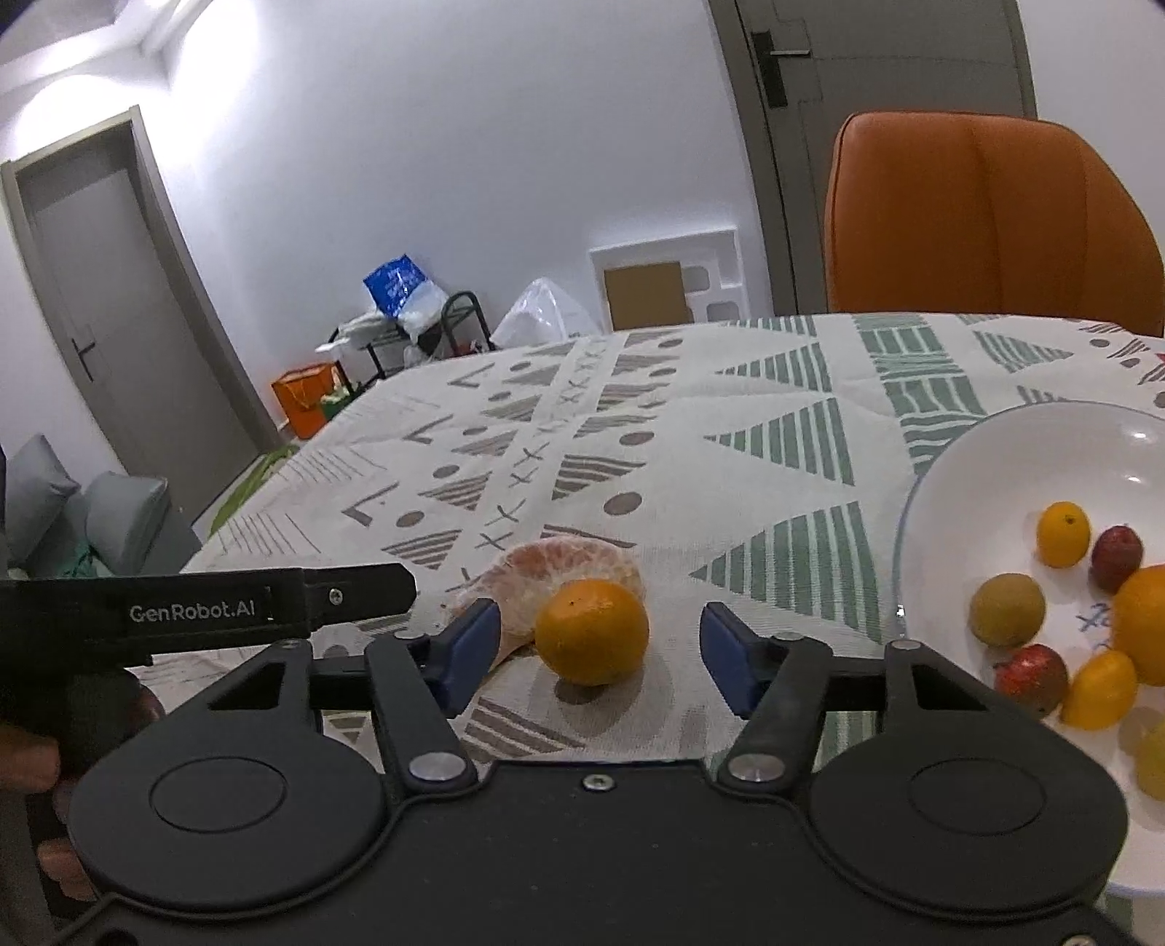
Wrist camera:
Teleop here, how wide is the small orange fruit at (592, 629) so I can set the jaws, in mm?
Approximately 39 millimetres
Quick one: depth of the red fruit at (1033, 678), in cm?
Approximately 10.9 centimetres
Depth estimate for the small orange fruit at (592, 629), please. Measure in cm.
Approximately 17.1 centimetres
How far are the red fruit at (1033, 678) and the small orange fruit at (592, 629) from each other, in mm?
Approximately 140 millimetres
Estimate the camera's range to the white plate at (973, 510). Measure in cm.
Approximately 16.6 centimetres
